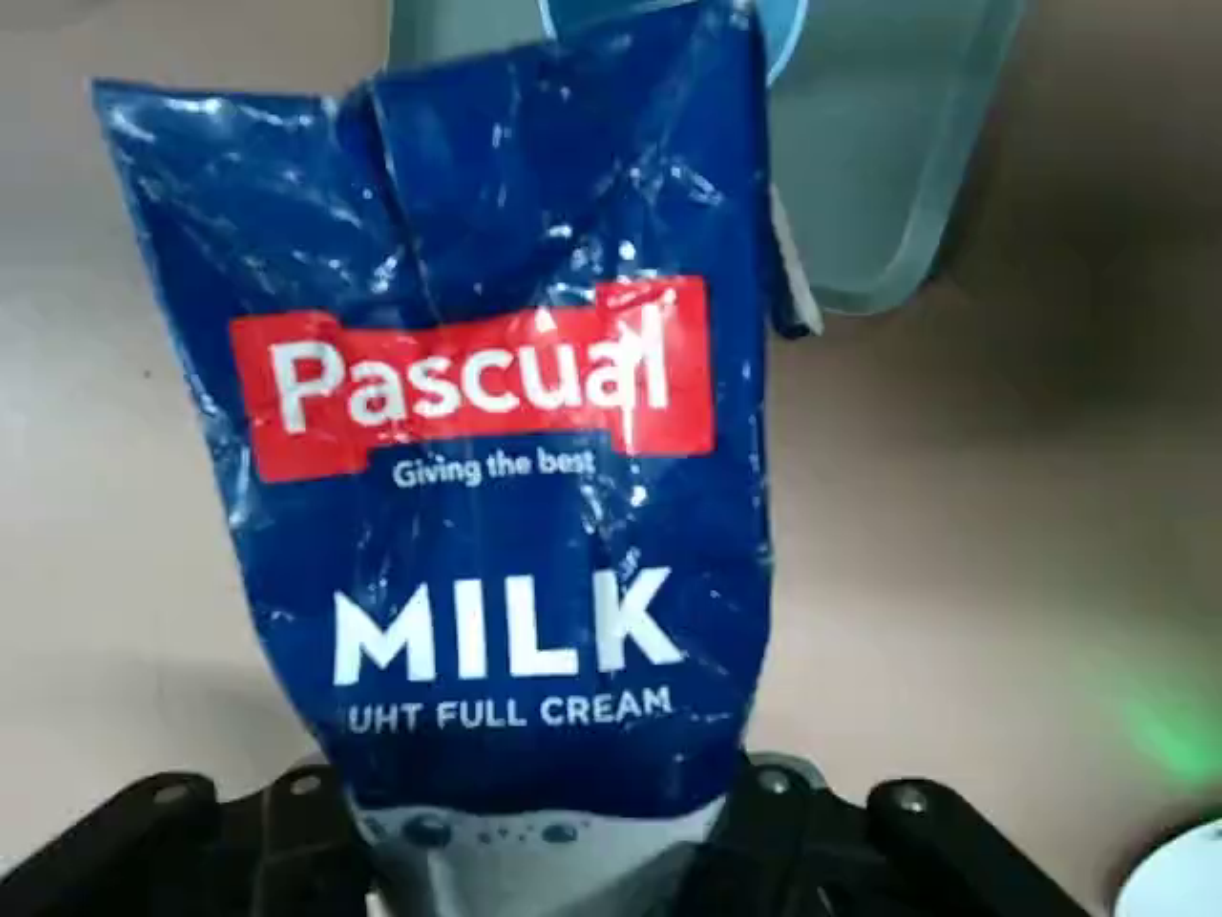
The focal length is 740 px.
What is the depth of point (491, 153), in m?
0.068
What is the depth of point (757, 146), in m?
0.068
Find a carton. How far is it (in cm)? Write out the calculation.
Pixel: (506, 438)
Opposite edges: (228, 511), (765, 438)
Span in pixels = √((765 - 228)² + (511 - 438)²) = 542 px
True span ≈ 5.6 cm
Distance from the camera = focal length · true span / span in pixels = 740 · 5.6 / 542 = 7.6 cm
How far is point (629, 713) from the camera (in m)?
0.080
